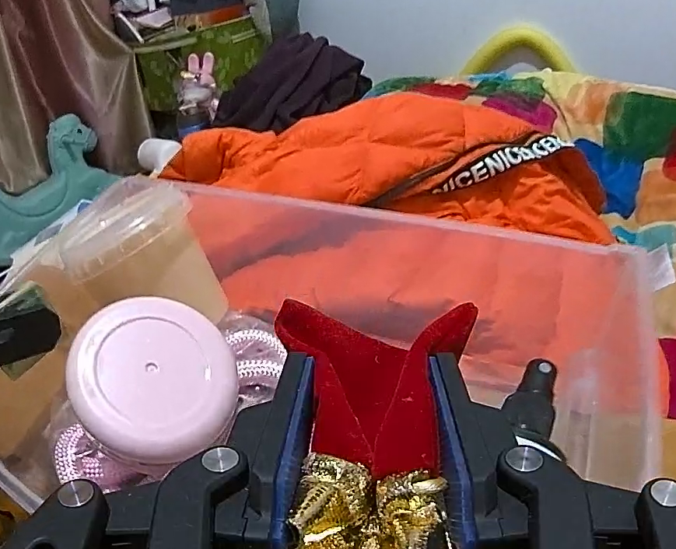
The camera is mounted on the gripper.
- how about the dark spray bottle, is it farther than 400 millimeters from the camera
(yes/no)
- no
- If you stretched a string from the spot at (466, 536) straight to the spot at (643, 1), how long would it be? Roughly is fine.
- 1666 millimeters
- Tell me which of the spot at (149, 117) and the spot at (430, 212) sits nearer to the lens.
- the spot at (430, 212)
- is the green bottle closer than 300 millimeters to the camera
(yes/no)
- no green bottle visible
